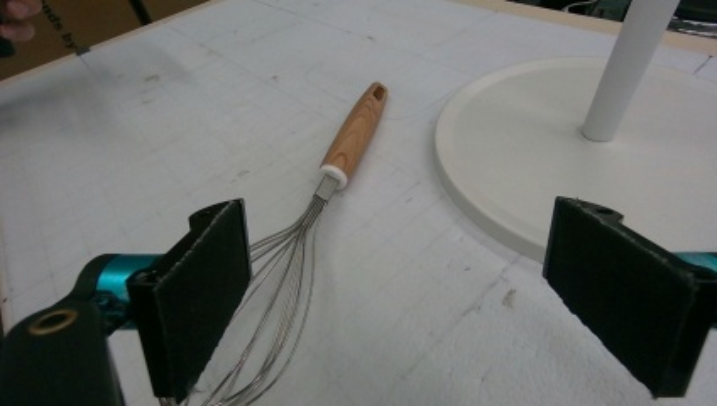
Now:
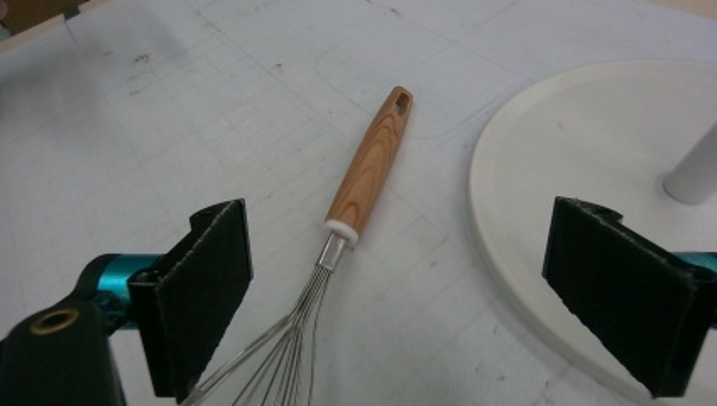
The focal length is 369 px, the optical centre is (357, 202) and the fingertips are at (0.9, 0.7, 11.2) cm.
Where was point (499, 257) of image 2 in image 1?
[462, 187]
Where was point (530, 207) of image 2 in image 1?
[484, 156]
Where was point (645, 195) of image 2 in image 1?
[571, 141]
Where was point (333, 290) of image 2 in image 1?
[327, 220]
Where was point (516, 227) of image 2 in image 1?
[476, 170]
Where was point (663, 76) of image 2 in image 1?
[577, 67]
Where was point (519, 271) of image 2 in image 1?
[480, 198]
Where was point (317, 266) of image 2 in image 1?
[313, 196]
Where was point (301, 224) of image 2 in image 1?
[298, 181]
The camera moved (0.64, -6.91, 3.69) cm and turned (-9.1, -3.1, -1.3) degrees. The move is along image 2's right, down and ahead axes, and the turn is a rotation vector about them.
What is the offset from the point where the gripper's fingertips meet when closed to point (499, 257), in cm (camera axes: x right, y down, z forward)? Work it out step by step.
In image 1: (462, 187)
Lens distortion: small
Without the rotation = (462, 187) rotated by (9.1, 3.1, 1.3) degrees = (487, 129)
Parallax in y = 129 − 257 = -128 px
Pixels from centre = 129 − 202 = -73 px
Depth = (focal length × move down − pixels from centre × move ahead) ÷ parallax = (369 × (-6.91) − (-73) × 3.69) ÷ (-128) = (-2549.79 − (-269.37)) ÷ (-128) = -2280.42 ÷ (-128) = 17.8 cm
Right of the camera = (x − centre x) × depth ÷ focal length = (499 − 357) × 17.8 ÷ 369 = 6.8 cm
Down from the camera = (y − centre y) × depth ÷ focal length = (257 − 202) × 17.8 ÷ 369 = 2.7 cm
From the fingertips = (right, down, depth) − fingertips = (6.8, 2.7, 17.8) − (0.9, 0.7, 11.2) = (5.9, 2.0, 6.6) cm
Between the fingers? no
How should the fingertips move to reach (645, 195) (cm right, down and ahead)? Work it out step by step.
In image 1: (571, 141)
Lens distortion: small
Without the rotation = (571, 141) rotated by (9.1, 3.1, 1.3) degrees = (610, 81)
Parallax in y = 81 − 195 = -114 px
Pixels from centre = 81 − 202 = -121 px
Depth = (focal length × move down − pixels from centre × move ahead) ÷ parallax = (369 × (-6.91) − (-121) × 3.69) ÷ (-114) = (-2549.79 − (-446.49)) ÷ (-114) = -2103.3 ÷ (-114) = 18.5 cm
Right of the camera = (x − centre x) × depth ÷ focal length = (645 − 357) × 18.5 ÷ 369 = 14.4 cm
Down from the camera = (y − centre y) × depth ÷ focal length = (195 − 202) × 18.5 ÷ 369 = -0.4 cm
From the fingertips = (right, down, depth) − fingertips = (14.4, -0.4, 18.5) − (0.9, 0.7, 11.2) = (13.5, -1.1, 7.3) cm
Between the fingers? no
